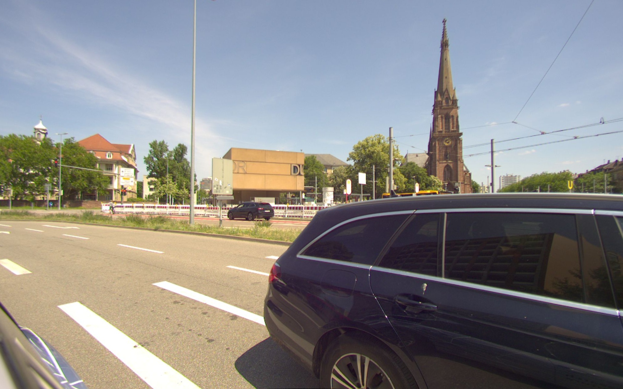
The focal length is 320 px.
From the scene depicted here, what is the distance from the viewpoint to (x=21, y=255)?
9.37m

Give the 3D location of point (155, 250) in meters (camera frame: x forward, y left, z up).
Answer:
(9.67, 4.52, -1.66)

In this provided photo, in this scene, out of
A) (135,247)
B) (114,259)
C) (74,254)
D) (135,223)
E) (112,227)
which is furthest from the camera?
(135,223)

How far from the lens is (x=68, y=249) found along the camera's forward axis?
33.0 feet

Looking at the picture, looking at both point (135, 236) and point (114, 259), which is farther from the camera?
point (135, 236)

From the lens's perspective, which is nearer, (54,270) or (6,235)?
(54,270)

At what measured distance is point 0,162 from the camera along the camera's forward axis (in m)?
72.7

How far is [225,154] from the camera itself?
4175 centimetres

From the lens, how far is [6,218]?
27893 millimetres

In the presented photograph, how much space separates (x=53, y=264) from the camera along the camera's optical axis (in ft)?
25.5

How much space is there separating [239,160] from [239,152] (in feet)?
3.07

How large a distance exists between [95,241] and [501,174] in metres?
13.7

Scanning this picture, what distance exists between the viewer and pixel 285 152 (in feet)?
132

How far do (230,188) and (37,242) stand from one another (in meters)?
7.48

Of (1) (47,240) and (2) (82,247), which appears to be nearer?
(2) (82,247)

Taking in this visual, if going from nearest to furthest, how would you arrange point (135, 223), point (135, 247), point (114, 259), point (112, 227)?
point (114, 259) < point (135, 247) < point (112, 227) < point (135, 223)

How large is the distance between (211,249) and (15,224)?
22254 mm

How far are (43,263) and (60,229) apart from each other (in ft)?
42.9

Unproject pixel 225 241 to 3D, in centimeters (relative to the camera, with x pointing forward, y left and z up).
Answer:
(1155, 288, -166)

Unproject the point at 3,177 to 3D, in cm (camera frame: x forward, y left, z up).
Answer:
(7151, 6689, 344)

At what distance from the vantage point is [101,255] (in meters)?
8.94

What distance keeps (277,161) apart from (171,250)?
30.3 metres

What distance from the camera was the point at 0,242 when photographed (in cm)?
1251
